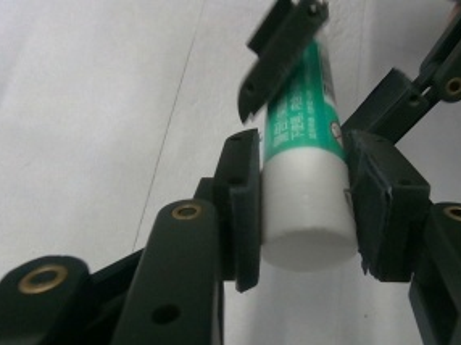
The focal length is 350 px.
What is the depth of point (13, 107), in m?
0.158
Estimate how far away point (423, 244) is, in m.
0.078
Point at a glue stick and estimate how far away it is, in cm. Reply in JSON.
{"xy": [307, 218], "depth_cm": 7.6}
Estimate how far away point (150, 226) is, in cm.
15.1
